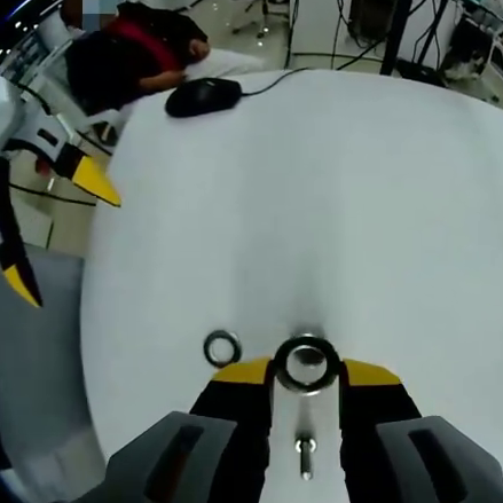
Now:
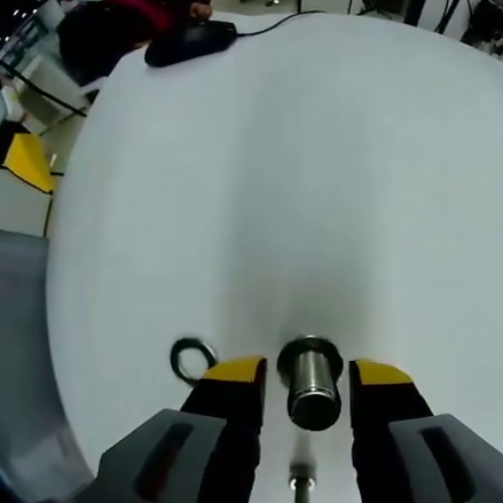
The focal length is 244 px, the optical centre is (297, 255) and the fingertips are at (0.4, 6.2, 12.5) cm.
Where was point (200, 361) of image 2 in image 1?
[227, 349]
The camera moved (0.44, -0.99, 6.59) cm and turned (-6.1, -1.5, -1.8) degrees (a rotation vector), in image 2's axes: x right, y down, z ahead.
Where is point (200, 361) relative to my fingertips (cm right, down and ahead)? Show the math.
Same point in image 1: (227, 349)
Lens distortion: too large to triangulate
Depth by eye ≈ 13.4 cm
Right of the camera ≈ -6.1 cm
Down from the camera ≈ 6.7 cm
From the fingertips = (right, down, depth) - fingertips = (-6.1, 6.7, 13.4) - (0.4, 6.2, 12.5) = (-6.5, 0.5, 0.9) cm
Between the fingers? no
